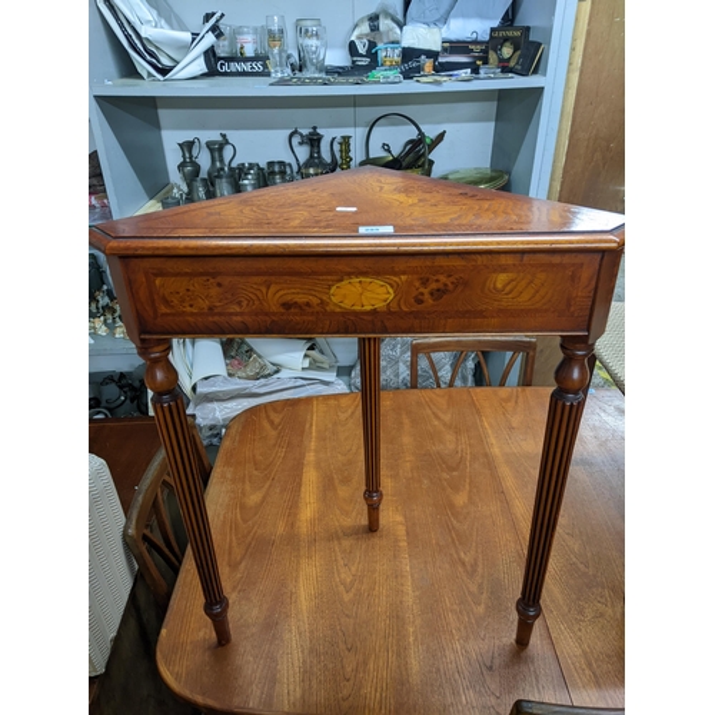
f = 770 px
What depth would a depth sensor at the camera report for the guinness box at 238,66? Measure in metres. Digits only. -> 2.17
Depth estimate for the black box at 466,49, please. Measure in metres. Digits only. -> 2.18
